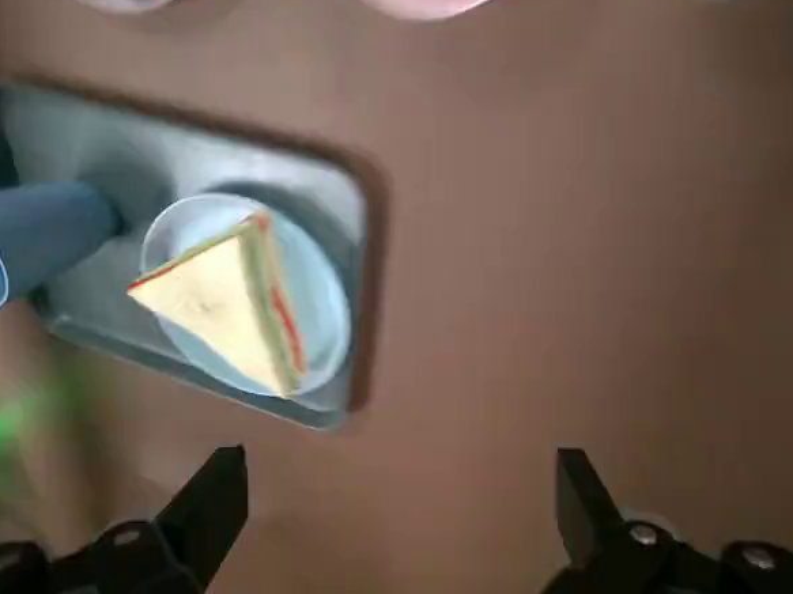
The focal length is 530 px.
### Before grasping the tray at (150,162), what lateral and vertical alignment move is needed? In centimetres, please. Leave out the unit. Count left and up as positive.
(21.3, 10.8)

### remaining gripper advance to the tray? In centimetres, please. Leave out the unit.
26.4

